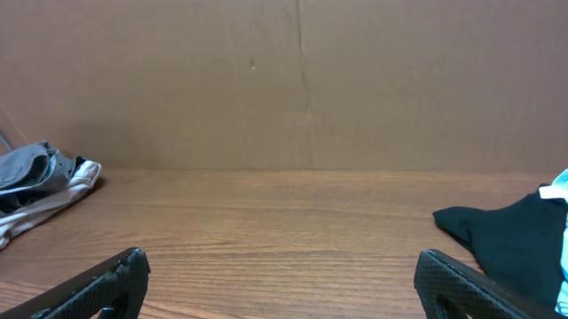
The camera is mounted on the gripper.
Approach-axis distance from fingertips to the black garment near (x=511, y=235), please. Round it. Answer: In the pointing direction, the distance still to close between the jaws and the black garment near (x=511, y=235) is 22 centimeters.
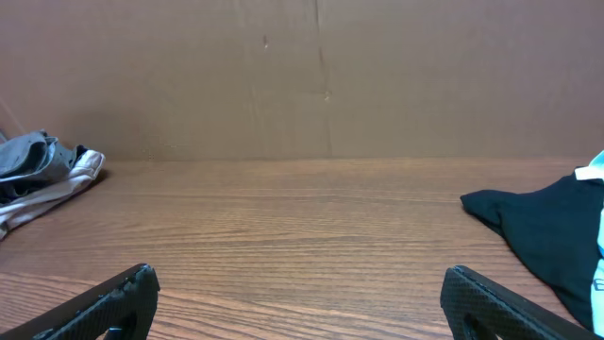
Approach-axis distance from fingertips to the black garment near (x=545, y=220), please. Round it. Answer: In the pointing direction, the distance still to close between the jaws and the black garment near (x=545, y=220) is 22 centimeters.
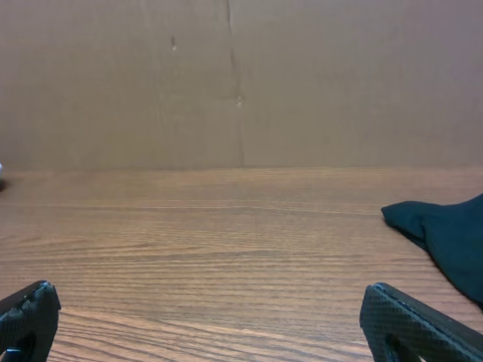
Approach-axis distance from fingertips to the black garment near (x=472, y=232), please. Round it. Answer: In the pointing direction, the distance still to close between the jaws and the black garment near (x=472, y=232) is 23 centimeters.
